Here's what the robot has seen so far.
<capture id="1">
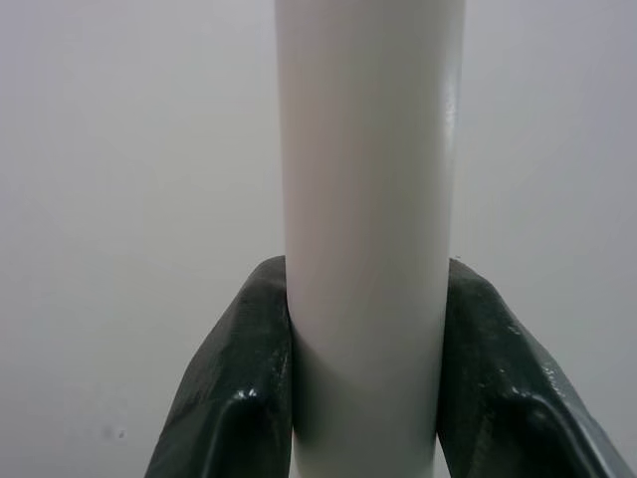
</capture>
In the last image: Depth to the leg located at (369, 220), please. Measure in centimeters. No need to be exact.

~6cm

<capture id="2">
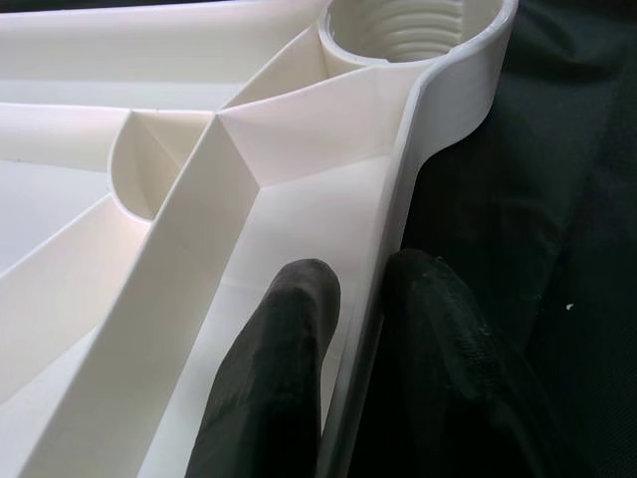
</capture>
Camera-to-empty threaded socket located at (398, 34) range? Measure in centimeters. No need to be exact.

~16cm

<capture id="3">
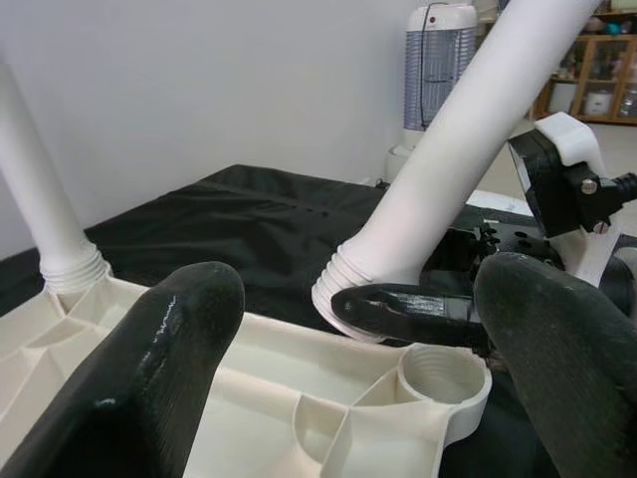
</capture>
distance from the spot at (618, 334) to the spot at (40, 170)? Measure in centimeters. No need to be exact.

~37cm

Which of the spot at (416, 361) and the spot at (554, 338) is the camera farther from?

the spot at (416, 361)

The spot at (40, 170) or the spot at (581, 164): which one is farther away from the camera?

the spot at (40, 170)

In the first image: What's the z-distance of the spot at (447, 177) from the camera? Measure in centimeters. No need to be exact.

~6cm

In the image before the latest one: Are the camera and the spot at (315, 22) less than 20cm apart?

yes

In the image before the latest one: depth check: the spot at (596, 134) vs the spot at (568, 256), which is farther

the spot at (596, 134)

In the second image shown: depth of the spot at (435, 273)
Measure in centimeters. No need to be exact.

~8cm

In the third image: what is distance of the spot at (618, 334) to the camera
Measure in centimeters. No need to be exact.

~6cm

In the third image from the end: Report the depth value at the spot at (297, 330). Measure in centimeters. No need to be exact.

~7cm

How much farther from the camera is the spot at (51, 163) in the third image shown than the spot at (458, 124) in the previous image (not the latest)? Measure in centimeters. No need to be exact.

19cm

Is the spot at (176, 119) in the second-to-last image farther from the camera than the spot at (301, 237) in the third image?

no

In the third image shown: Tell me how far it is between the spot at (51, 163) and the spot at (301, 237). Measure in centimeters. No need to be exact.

~28cm

